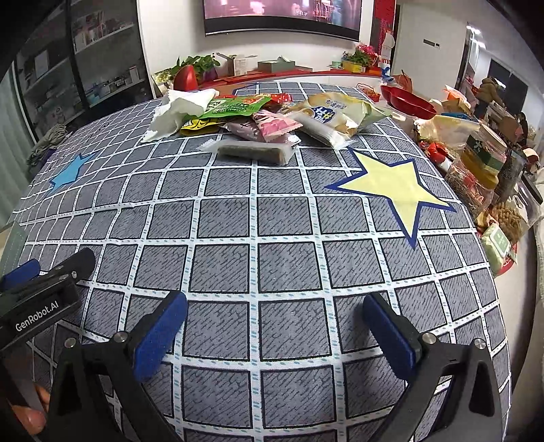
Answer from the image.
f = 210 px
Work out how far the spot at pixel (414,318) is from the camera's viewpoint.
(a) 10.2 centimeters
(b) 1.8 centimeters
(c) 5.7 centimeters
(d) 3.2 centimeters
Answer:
a
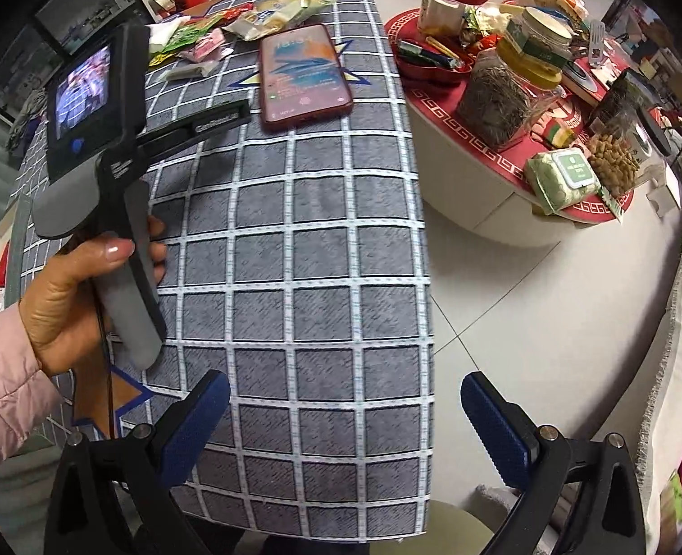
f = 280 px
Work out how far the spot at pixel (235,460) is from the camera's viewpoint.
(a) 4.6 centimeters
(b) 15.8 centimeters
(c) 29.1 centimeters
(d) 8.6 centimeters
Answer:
b
